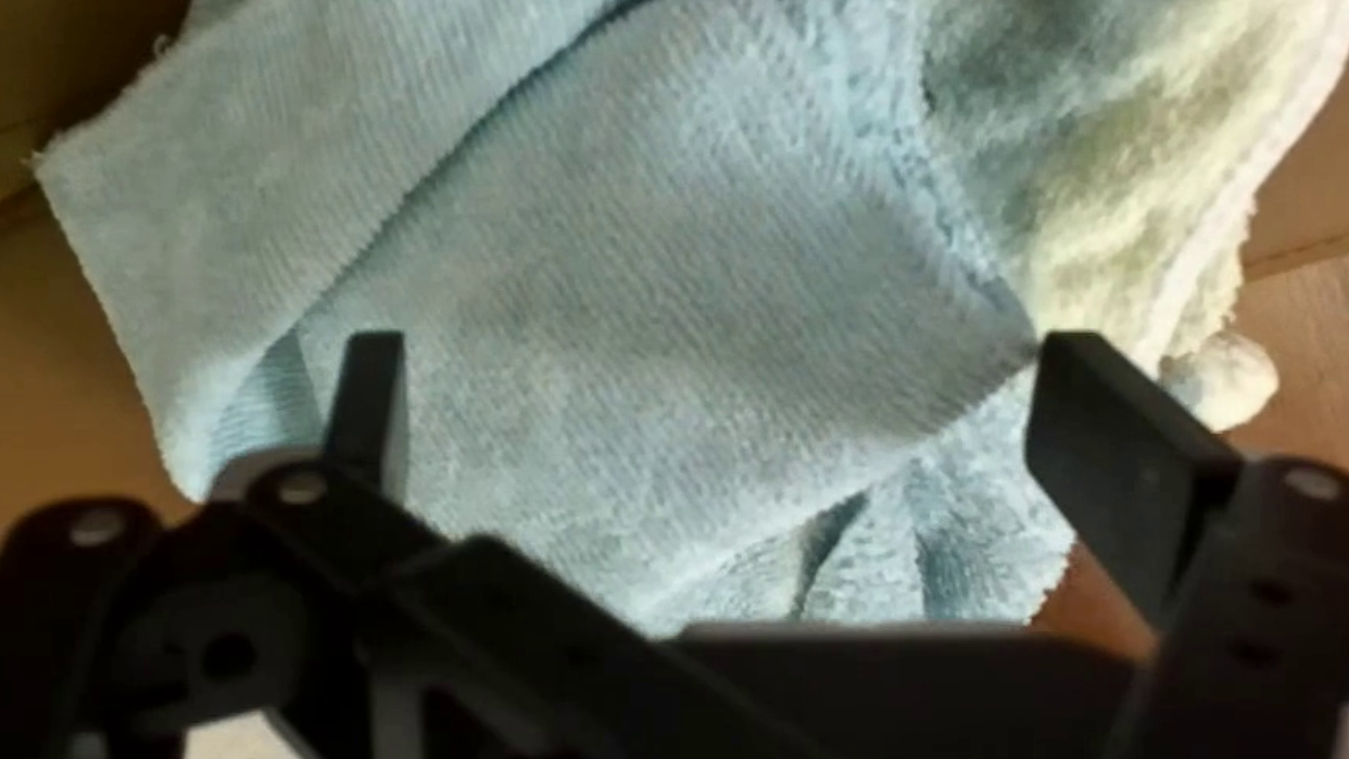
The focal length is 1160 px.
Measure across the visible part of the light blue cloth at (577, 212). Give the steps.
Real size: about 14.1 cm
Edge pixels: (116, 329), (922, 125)
Size in the image = sqrt((922 - 116)^2 + (329 - 125)^2) = 831 px
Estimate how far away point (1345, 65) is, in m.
0.190
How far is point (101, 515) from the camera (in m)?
0.108
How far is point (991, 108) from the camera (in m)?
0.192
